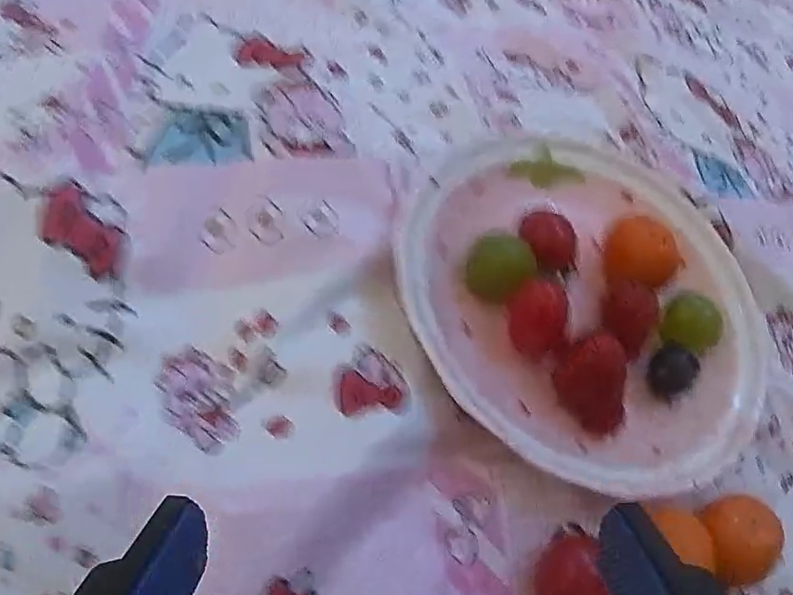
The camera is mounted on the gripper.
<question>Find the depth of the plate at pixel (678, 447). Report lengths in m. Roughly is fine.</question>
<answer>0.23 metres.</answer>
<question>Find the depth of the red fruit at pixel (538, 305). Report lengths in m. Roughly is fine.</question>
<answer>0.23 metres.</answer>
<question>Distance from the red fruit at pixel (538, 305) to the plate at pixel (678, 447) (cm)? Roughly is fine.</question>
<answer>9 centimetres.</answer>
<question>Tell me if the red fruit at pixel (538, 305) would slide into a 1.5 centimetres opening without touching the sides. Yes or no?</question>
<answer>No.</answer>
